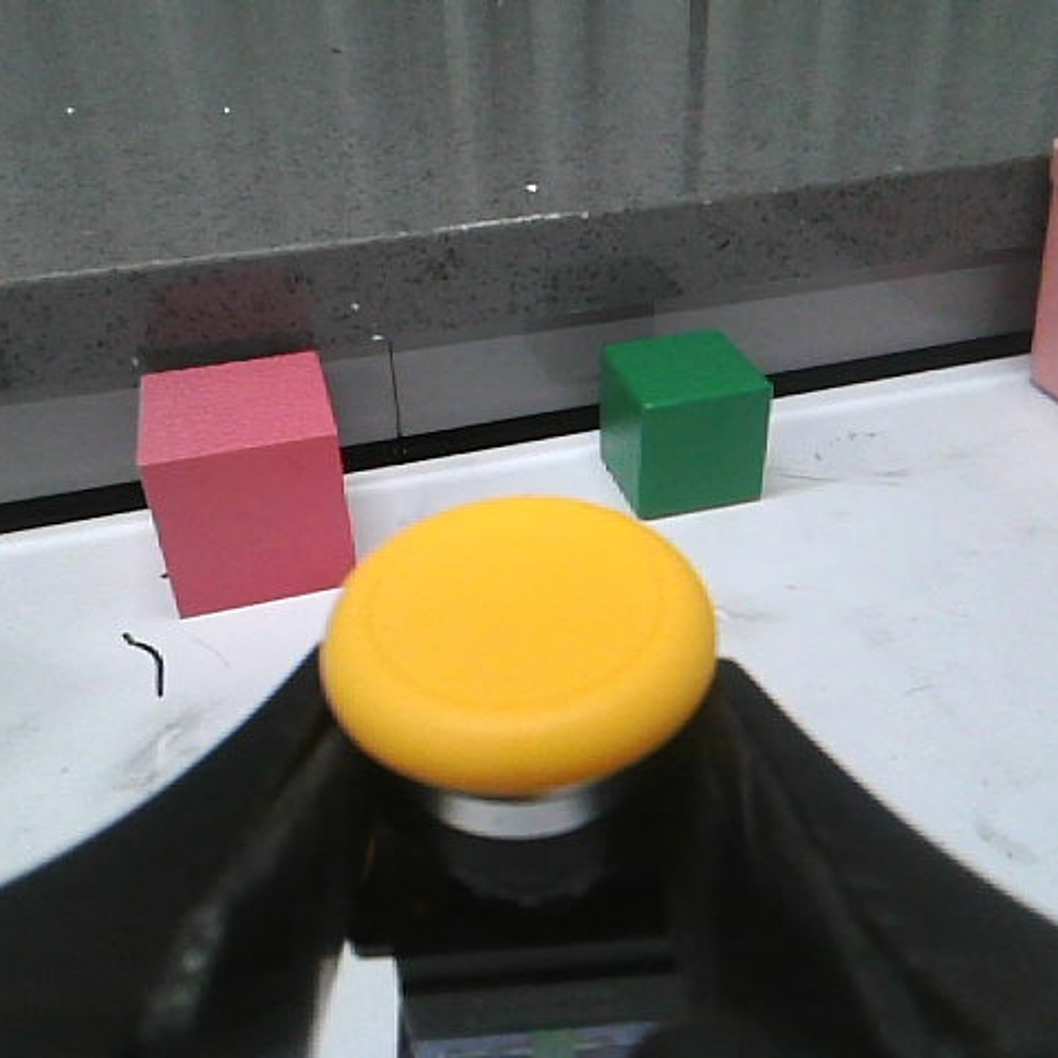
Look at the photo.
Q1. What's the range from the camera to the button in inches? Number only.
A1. 3.9

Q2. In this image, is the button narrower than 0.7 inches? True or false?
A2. false

